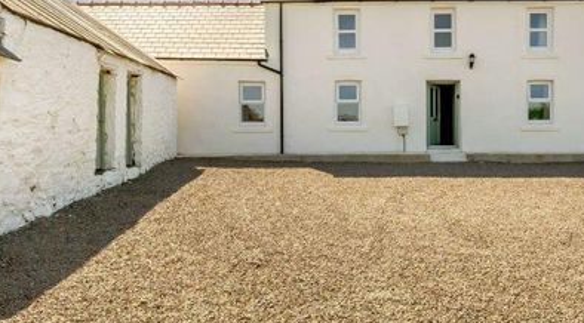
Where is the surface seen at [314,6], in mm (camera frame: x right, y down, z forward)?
(747, -4999, 18378)

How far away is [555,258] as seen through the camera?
22.1 ft

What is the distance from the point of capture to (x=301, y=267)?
21.1ft

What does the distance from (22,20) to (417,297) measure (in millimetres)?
6350

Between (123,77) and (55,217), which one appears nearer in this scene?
(55,217)

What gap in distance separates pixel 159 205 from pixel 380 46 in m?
10.9

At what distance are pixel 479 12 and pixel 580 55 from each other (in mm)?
3492

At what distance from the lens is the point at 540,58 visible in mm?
18378

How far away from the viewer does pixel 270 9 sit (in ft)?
60.2

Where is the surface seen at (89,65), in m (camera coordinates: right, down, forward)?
(-3.66, -1.75, 10.48)

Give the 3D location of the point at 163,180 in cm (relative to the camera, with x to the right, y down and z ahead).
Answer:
(-281, 38, 1284)

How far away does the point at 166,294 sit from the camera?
553 centimetres

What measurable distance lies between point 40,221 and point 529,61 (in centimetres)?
1558

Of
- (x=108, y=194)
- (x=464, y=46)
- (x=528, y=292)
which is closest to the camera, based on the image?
(x=528, y=292)

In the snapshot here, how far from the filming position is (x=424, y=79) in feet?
60.8

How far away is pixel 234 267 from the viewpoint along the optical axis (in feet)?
21.0

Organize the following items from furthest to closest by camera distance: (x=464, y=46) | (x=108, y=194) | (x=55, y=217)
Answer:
(x=464, y=46) → (x=108, y=194) → (x=55, y=217)

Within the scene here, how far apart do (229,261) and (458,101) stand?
1379cm

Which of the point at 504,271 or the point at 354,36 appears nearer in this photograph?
the point at 504,271

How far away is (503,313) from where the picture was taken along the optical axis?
5013 millimetres

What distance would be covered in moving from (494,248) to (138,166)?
8896mm

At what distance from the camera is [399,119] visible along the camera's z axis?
18.1m

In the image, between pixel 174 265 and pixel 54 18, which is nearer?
pixel 174 265
